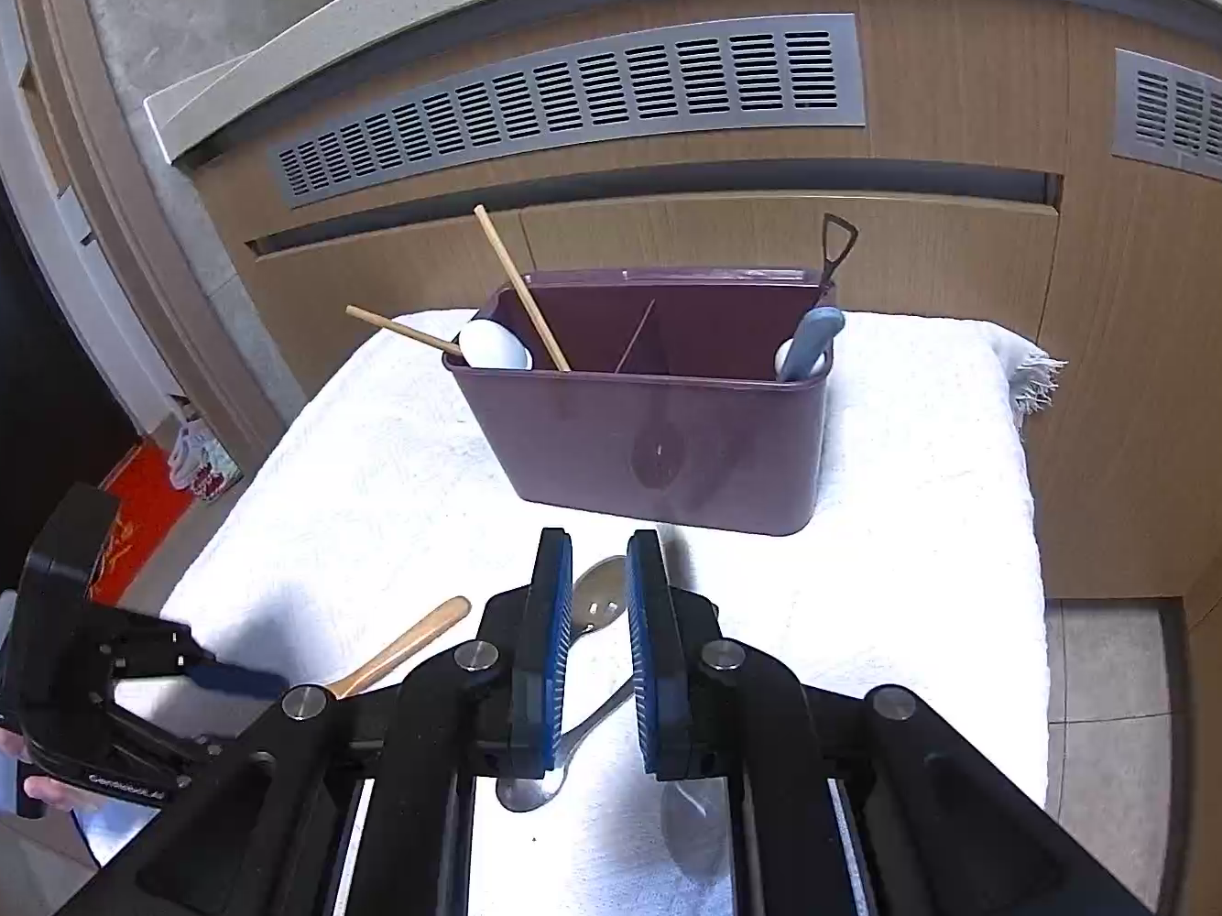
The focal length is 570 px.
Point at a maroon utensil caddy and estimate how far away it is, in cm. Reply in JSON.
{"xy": [671, 419], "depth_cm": 24.1}
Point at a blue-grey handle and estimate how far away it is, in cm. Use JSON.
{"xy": [818, 325], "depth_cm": 17.8}
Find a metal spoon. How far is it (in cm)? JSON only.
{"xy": [599, 598], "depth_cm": 27.3}
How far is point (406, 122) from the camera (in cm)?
44.2
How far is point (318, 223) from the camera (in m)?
0.58
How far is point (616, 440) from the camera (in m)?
0.27
